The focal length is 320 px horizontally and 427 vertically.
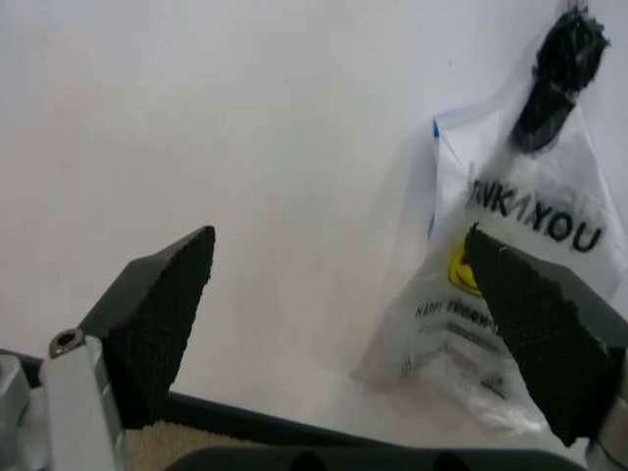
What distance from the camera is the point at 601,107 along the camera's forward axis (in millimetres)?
437

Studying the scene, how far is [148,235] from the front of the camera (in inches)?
18.26

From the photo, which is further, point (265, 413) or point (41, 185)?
point (265, 413)

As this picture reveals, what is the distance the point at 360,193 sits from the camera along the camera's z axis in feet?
1.504

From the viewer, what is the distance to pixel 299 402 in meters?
0.567

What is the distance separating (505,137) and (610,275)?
205mm

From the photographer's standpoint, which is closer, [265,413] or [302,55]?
[302,55]

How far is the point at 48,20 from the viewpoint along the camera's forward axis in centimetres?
38.0

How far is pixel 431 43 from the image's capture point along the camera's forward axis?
0.403 meters

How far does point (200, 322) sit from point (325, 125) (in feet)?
0.995

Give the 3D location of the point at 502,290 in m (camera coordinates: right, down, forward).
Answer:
(0.063, 0.013, 0.104)

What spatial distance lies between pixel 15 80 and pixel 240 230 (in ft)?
1.016

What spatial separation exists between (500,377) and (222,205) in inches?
18.49

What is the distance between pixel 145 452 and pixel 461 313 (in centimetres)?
53.7

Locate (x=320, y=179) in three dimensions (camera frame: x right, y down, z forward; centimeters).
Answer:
(1.3, -6.0, 45.0)

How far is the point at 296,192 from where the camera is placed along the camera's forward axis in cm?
45.4

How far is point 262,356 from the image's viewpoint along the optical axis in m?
0.535

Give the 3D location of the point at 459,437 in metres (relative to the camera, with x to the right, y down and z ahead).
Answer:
(0.287, 0.291, 0.611)

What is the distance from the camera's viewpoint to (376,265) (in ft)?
1.617

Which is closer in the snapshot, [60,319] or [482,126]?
[482,126]

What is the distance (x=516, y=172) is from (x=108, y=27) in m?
0.548
